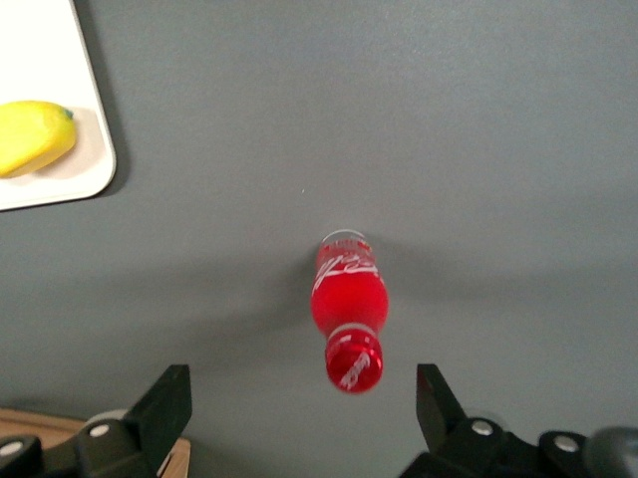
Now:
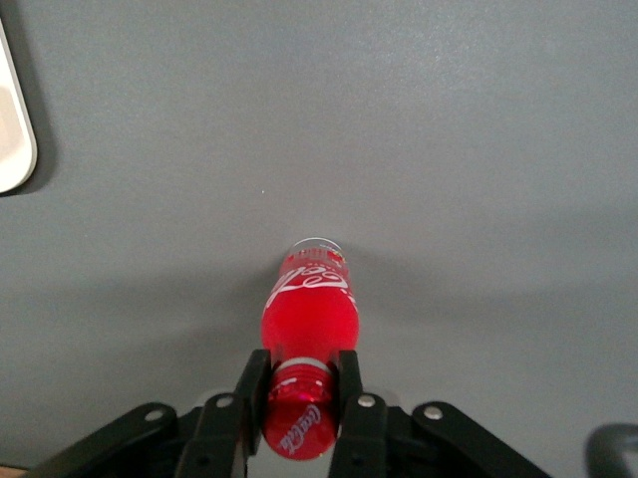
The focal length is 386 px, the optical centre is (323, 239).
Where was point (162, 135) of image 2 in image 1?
[217, 145]
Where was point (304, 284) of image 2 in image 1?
[345, 269]
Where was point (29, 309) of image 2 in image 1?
[108, 292]
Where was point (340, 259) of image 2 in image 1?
[368, 248]
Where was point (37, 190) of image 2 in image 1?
[114, 193]
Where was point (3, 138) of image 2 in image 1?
[89, 151]
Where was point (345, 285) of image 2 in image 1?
[376, 270]
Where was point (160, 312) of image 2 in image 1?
[216, 294]
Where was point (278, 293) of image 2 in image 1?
[324, 277]
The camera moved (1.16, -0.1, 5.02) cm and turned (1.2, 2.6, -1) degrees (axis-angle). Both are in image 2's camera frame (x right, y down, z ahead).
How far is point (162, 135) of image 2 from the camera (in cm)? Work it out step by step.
In image 1: (217, 145)
Lens distortion: small
Without the rotation = (217, 145) rotated by (-1.2, -2.6, 1) degrees = (200, 150)
Disparity in x = 200 - 162 = 38 px
Pixels from centre = 200 - 323 = -123 px
Depth = (focal length · move right - pixels from centre · move ahead) / disparity = (386 · 1.16 - (-123) · 5.02) / 38 = (447.76 - (-617.46)) / 38 = 1065.22 / 38 = 28.0 cm
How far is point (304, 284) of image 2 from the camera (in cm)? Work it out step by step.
In image 1: (345, 269)
Lens distortion: small
Without the rotation = (345, 269) rotated by (-1.2, -2.6, 1) degrees = (327, 277)
Disparity in x = 327 - 304 = 23 px
Pixels from centre = 327 - 323 = 4 px
Depth = (focal length · move right - pixels from centre · move ahead) / disparity = (386 · 1.16 - 4 · 5.02) / 23 = (447.76 - 20.08) / 23 = 427.68 / 23 = 18.6 cm
